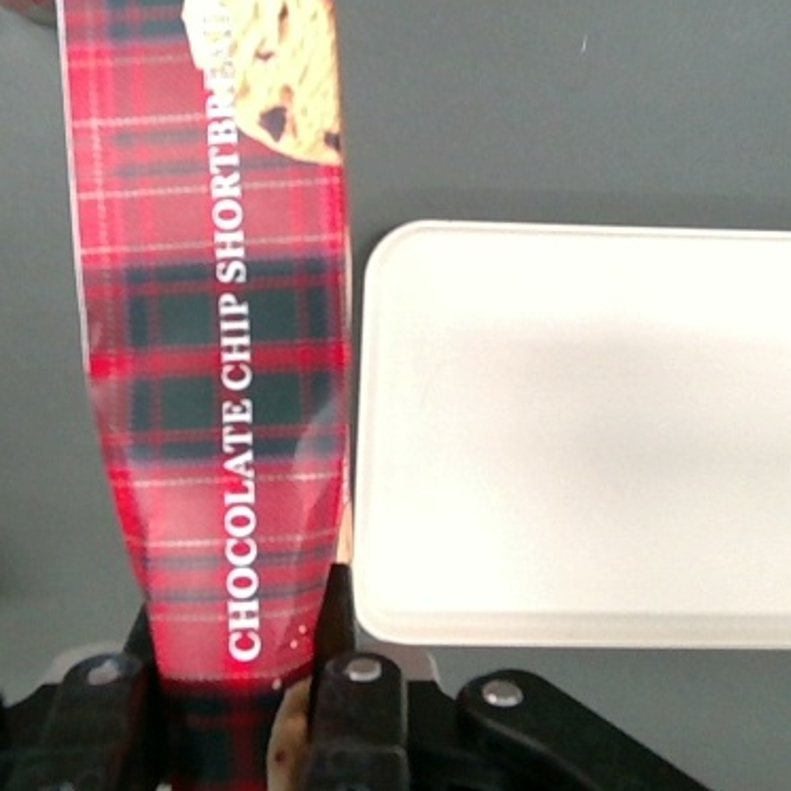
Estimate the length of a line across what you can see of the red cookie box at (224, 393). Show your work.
Actual size: about 3.7 cm
Endpoints: (92, 404), (348, 384)
Size in the image = sqrt((348 - 92)^2 + (404 - 384)^2) = 257 px
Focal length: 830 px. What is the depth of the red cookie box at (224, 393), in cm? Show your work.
Depth = focal length * actual size / size in the image = 830 * 3.7 / 257 = 11.9 cm
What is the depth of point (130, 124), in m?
0.111
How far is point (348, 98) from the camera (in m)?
0.456
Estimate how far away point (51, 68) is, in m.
0.445
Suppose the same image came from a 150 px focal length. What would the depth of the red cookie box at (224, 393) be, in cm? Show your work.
Depth = focal length * actual size / size in the image = 150 * 3.7 / 257 = 2.2 cm
